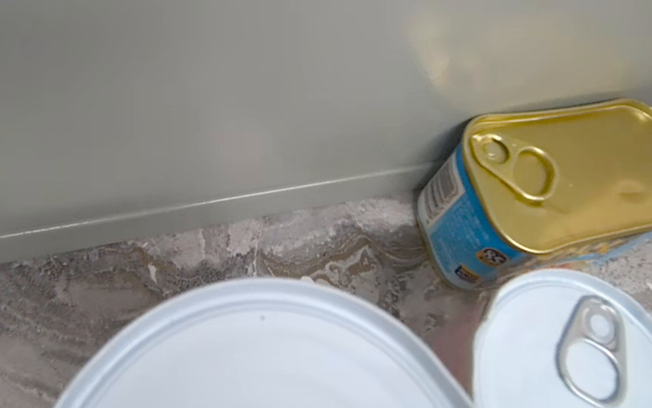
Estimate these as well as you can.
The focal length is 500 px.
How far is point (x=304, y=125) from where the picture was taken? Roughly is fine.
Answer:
~0.17 m.
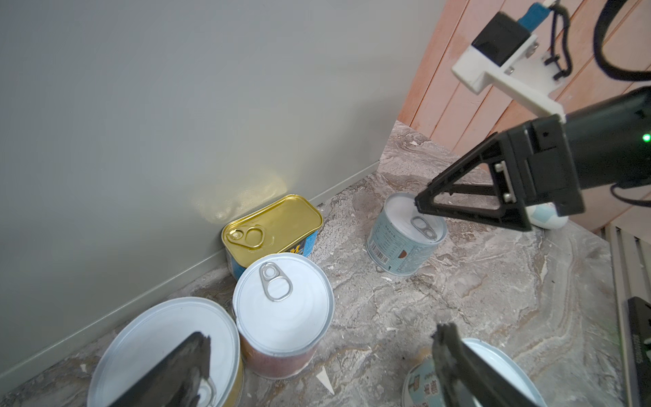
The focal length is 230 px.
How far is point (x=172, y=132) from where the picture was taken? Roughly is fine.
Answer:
~0.14 m.
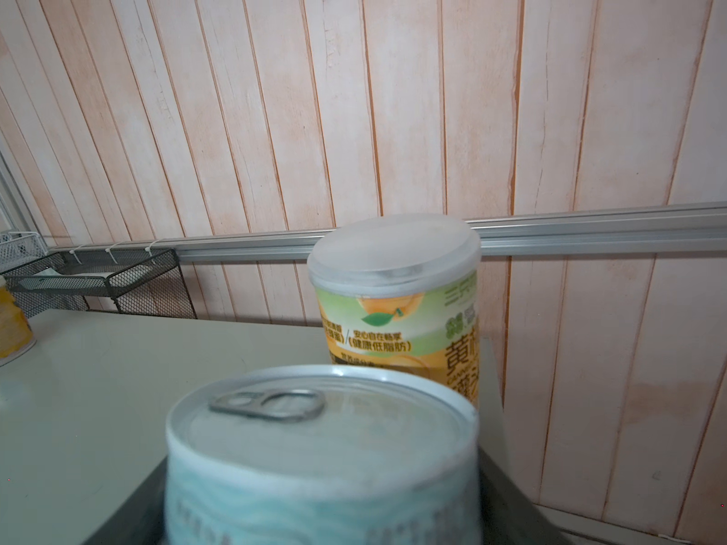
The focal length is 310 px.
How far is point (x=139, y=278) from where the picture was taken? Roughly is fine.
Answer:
~0.39 m.
